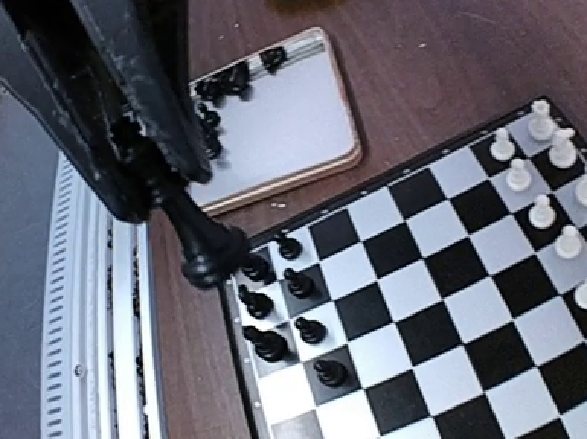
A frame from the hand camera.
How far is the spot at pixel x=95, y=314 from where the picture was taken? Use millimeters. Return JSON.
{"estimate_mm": 428}

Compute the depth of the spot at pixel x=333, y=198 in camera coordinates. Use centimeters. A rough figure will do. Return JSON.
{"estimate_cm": 37}

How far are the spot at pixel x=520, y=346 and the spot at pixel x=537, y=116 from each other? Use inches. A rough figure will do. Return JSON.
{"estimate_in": 6}

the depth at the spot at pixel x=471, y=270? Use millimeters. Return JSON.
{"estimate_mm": 303}

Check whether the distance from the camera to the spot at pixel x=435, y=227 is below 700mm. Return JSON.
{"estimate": true}

